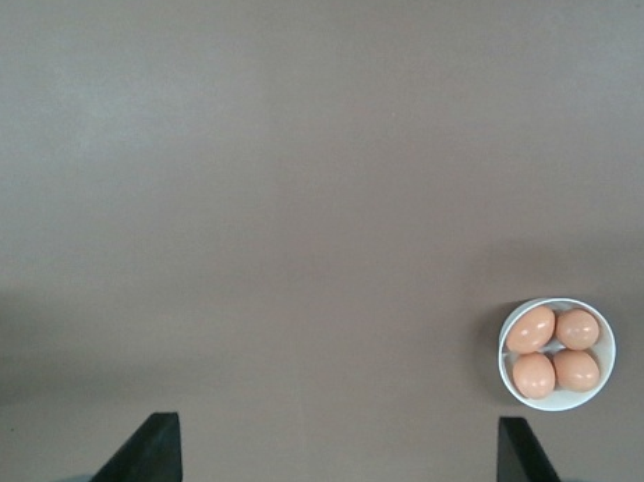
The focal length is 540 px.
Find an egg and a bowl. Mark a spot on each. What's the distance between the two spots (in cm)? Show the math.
Egg: pixel (530, 333), depth ≈ 53.5 cm
Bowl: pixel (561, 400), depth ≈ 54.6 cm
Gap in the image plane ≈ 7.9 cm
Depth gap = 54.6 - 53.5 = 1.1 cm
Straight-line distance = sqrt(gap in the image plane^2 + depth gap^2) = sqrt(7.9^2 + 1.1^2) = 8.0 cm
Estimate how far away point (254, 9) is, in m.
0.524
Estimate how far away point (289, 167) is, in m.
0.548
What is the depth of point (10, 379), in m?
0.576
